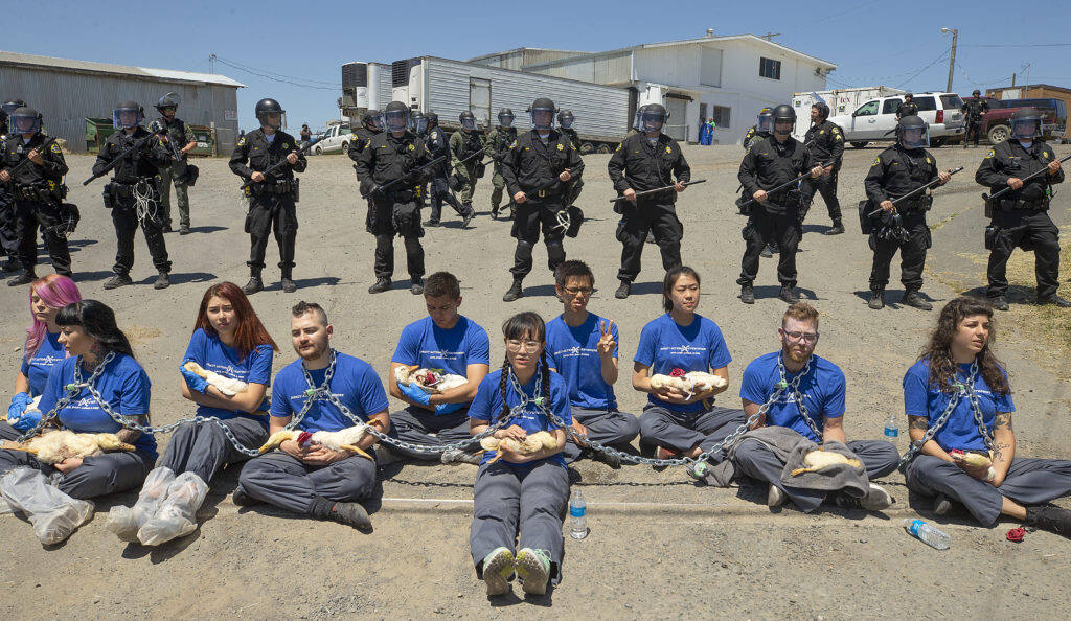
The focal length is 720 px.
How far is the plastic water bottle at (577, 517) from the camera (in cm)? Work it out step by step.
Opposite edges: (575, 489), (579, 539)
True size: about 26.7 cm
Apparent size = sqrt((579 - 575)^2 + (539 - 489)^2) = 50 px
Distance = focal length * true size / apparent size = 720 * 26.7 / 50 = 384.5 cm
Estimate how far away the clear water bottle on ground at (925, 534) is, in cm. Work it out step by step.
Opposite edges: (905, 521), (950, 546)
True size: about 25.8 cm
Apparent size = sqrt((950 - 905)^2 + (546 - 521)^2) = 51 px
Distance = focal length * true size / apparent size = 720 * 25.8 / 51 = 364.2 cm
